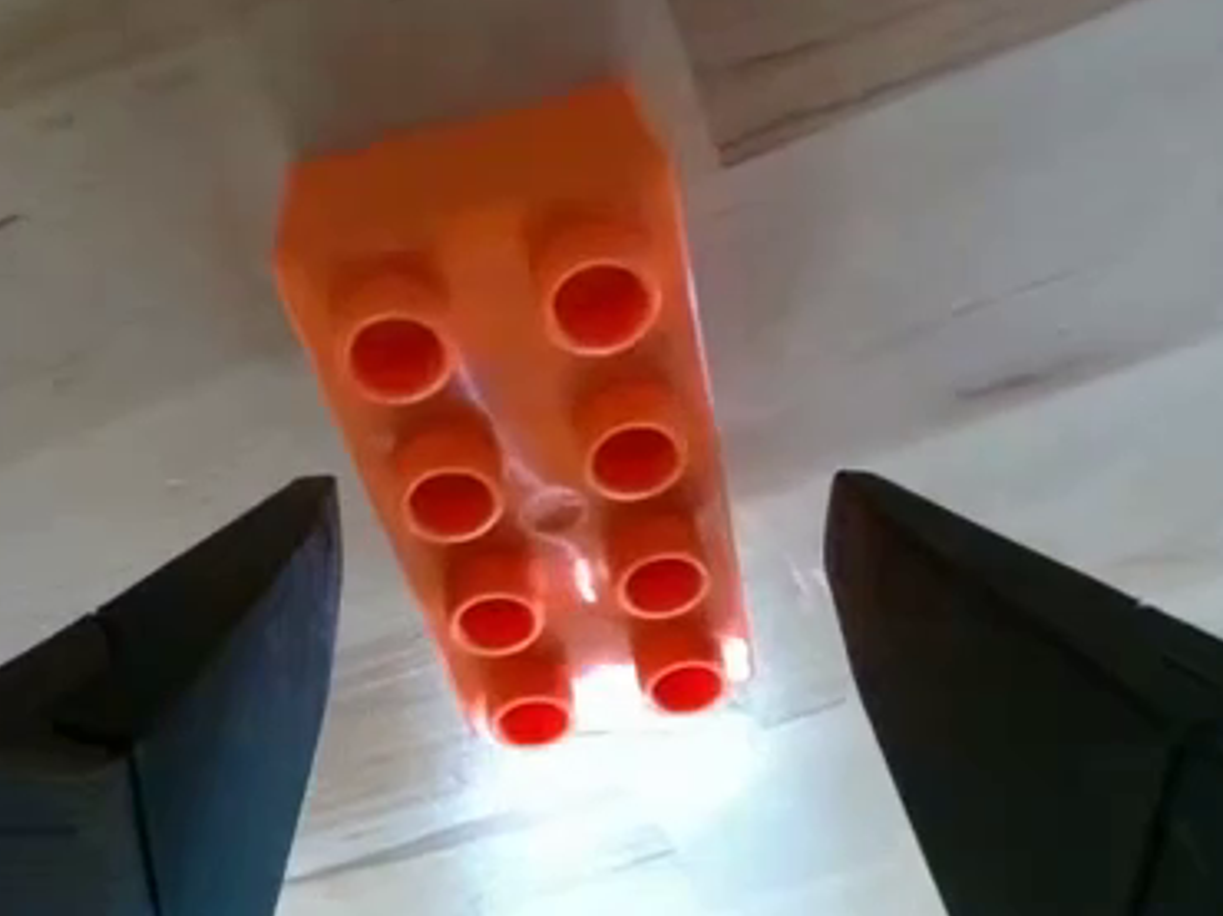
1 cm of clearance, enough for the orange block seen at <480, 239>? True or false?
false
